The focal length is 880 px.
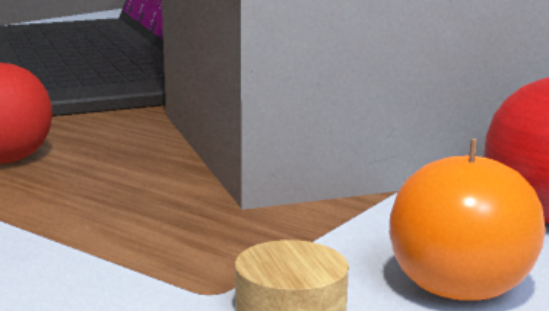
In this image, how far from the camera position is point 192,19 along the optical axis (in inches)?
22.25

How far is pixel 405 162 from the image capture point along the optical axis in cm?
52.2

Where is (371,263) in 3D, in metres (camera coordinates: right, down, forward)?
(0.047, 0.053, 0.432)

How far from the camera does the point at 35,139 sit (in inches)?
21.85

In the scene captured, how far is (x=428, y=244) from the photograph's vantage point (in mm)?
371

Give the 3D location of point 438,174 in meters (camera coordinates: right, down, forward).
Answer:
(0.070, 0.008, 0.382)

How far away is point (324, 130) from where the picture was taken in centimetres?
49.8

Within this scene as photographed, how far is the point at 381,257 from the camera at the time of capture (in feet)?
1.440

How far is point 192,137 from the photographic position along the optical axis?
0.599m

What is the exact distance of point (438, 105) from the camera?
517mm

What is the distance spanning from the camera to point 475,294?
37.7 cm

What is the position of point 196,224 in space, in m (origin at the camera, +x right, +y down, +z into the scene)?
(-0.042, 0.037, 0.476)
